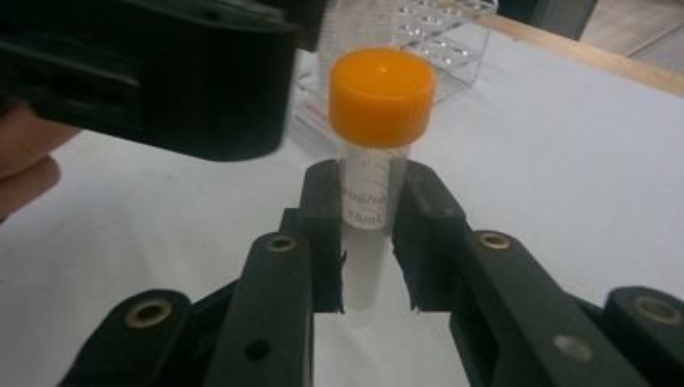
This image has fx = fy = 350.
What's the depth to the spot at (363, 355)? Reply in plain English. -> In camera coordinates, the spot at (363, 355) has a depth of 0.162 metres.
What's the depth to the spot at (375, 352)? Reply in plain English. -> In camera coordinates, the spot at (375, 352) has a depth of 0.163 metres.
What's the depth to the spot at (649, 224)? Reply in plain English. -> In camera coordinates, the spot at (649, 224) has a depth of 0.212 metres.
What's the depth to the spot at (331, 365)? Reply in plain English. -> In camera coordinates, the spot at (331, 365) has a depth of 0.159 metres.
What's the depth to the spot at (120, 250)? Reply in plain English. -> In camera coordinates, the spot at (120, 250) has a depth of 0.203 metres.
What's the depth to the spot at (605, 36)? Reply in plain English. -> In camera coordinates, the spot at (605, 36) has a depth of 2.038 metres.
